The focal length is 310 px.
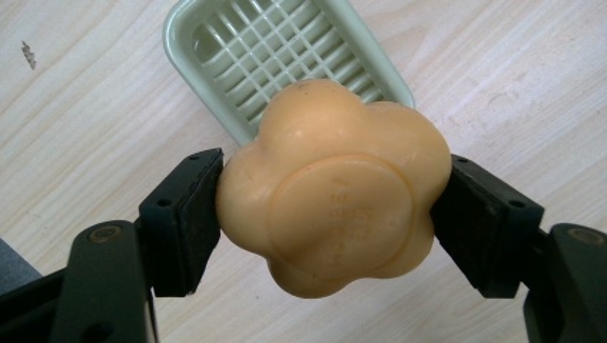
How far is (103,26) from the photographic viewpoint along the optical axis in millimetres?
181

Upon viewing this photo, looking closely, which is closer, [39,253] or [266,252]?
[266,252]

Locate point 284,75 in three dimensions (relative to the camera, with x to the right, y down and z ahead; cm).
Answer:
(-1.1, -5.4, 17.4)

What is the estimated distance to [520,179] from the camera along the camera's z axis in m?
0.195

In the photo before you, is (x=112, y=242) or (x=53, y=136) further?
(x=53, y=136)

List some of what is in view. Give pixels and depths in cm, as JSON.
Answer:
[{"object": "orange flower-shaped soap", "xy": [332, 189], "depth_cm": 7.5}, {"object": "green slatted dish", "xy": [206, 22], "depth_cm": 15.8}]

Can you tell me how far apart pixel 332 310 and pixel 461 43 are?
19.1 centimetres

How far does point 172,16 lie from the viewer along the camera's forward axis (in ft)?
0.485

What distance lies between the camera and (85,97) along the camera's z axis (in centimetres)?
19.0

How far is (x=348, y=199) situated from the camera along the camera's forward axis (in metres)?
0.077

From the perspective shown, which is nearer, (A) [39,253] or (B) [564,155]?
(B) [564,155]

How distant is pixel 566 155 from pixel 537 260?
16.7cm

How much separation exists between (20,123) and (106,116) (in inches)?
2.21

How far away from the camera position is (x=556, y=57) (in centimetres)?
17.8

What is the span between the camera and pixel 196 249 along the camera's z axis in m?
0.077

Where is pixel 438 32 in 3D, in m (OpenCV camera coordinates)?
(0.077, -0.080, 0.177)

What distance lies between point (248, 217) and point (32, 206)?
8.35 inches

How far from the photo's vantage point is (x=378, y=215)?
7.9 centimetres
